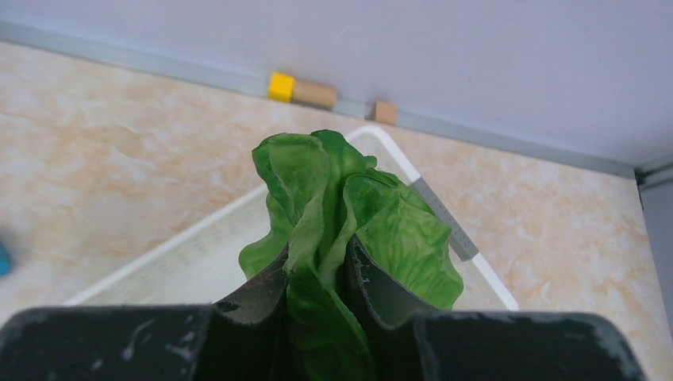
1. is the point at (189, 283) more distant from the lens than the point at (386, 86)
No.
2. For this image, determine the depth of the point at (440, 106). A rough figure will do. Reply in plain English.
The camera sees the point at (440, 106) at a depth of 17 inches.
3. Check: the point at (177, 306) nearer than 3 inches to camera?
Yes.
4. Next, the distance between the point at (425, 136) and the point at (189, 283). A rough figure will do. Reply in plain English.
Measured point to point, the point at (425, 136) and the point at (189, 283) are 12 inches apart.
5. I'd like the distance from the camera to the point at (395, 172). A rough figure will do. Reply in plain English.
The point at (395, 172) appears at a camera distance of 12 inches.
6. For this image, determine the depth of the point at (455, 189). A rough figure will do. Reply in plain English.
The distance between the lens and the point at (455, 189) is 16 inches.
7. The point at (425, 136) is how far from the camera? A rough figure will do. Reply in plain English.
The camera sees the point at (425, 136) at a depth of 16 inches.
